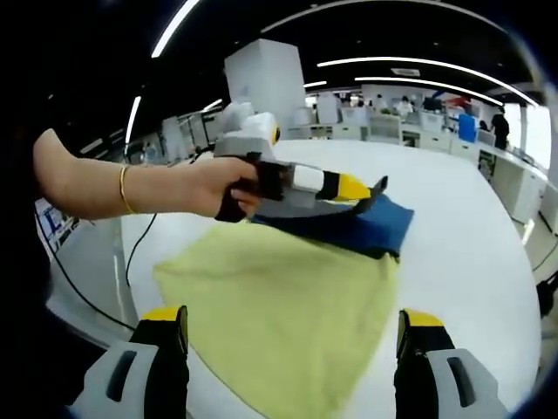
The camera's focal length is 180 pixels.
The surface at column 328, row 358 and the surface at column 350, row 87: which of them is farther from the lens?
the surface at column 350, row 87
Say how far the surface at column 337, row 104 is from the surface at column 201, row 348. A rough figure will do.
2781 mm
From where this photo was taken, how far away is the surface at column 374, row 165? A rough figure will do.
551 mm
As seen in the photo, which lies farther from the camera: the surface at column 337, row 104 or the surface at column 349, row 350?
the surface at column 337, row 104
